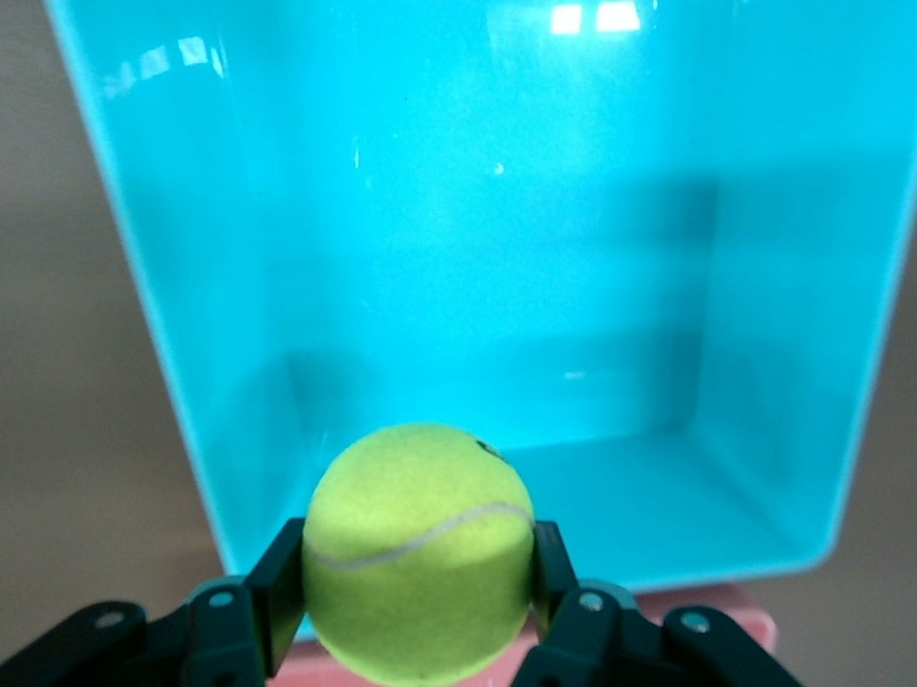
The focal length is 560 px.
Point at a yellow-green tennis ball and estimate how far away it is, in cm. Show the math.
Pixel: (419, 540)
Edges: (304, 555), (530, 555)
Apparent span = 530 - 304 = 226 px
Real span ≈ 5.6 cm
Distance = focal length · real span / apparent span = 560 · 5.6 / 226 = 13.9 cm
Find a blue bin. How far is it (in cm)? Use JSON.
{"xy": [591, 235], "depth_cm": 26.9}
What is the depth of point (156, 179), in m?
0.173
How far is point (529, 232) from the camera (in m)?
0.266
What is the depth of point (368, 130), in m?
0.241
